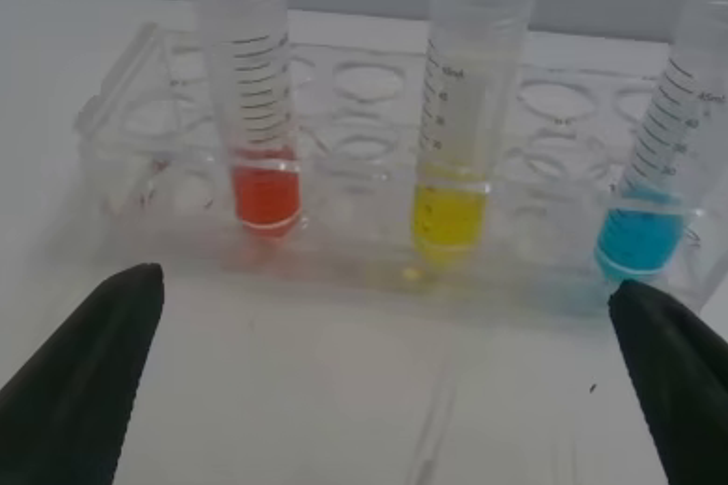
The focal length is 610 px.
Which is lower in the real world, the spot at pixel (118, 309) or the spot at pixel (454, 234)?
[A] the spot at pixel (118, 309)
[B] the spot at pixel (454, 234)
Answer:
[B]
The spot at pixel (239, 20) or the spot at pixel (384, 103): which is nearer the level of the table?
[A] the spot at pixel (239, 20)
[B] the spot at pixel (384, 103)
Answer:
[B]
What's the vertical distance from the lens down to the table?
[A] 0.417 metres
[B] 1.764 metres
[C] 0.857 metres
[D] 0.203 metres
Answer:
[D]
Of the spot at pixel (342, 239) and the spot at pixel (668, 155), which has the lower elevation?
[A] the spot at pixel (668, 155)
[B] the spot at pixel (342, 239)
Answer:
[B]
